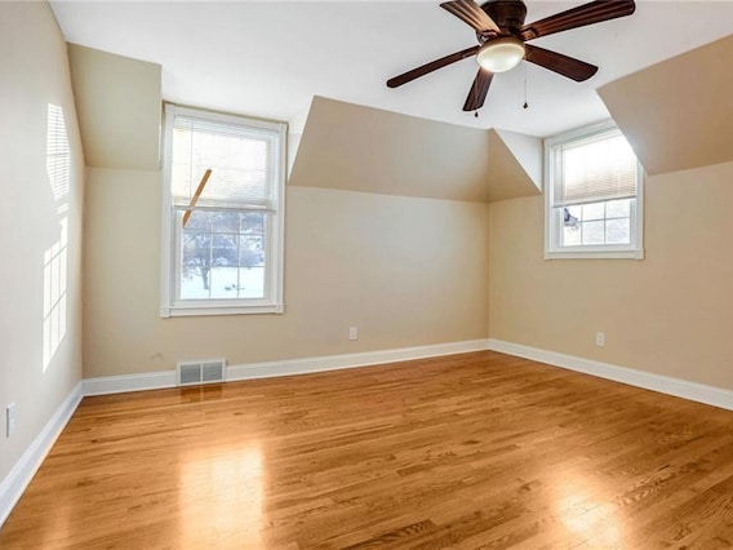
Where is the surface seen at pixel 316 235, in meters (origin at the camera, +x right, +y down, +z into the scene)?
(-0.50, -0.40, 4.20)

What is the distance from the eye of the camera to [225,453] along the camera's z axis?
7.74 feet

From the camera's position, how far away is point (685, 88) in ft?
9.29

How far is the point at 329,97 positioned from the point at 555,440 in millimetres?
3042

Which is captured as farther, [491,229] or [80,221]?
[491,229]

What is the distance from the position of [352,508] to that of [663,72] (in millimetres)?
3379

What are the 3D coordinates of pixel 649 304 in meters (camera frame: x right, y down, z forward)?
(2.50, 0.26, 3.56)

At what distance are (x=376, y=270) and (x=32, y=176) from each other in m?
3.02

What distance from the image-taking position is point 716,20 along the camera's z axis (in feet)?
7.40

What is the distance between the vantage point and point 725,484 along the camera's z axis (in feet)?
6.43

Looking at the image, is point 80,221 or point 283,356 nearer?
point 80,221

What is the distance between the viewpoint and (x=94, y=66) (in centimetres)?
286

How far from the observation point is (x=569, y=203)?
4.28m

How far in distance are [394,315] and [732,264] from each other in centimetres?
298

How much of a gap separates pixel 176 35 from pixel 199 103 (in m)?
1.08

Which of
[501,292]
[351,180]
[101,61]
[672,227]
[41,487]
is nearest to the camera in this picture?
[41,487]

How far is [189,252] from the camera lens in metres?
3.78

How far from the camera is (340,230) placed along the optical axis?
432 cm

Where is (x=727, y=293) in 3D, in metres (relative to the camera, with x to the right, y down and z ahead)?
(2.76, 0.14, 3.07)

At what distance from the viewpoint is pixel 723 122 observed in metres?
2.85

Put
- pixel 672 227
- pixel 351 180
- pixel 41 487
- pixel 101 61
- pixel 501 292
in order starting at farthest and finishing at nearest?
pixel 501 292, pixel 351 180, pixel 672 227, pixel 101 61, pixel 41 487

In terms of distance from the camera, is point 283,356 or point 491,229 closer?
point 283,356

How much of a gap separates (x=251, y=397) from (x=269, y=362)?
64 centimetres
